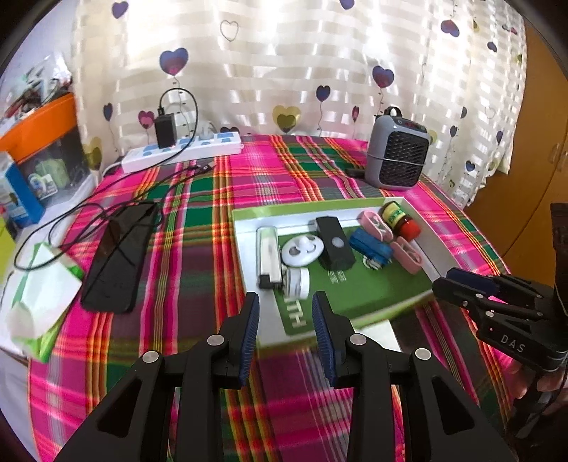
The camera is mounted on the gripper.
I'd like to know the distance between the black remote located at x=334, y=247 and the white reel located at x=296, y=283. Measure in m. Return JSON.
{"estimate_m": 0.060}

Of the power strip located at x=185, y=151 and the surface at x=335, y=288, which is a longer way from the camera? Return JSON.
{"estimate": "power strip located at x=185, y=151"}

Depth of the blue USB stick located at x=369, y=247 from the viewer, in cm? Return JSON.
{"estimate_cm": 23.1}

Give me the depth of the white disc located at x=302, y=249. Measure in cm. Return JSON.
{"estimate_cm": 21.0}

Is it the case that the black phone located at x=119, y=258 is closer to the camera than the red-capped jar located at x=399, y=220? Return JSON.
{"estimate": true}

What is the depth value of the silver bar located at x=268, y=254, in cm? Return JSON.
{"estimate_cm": 21.6}

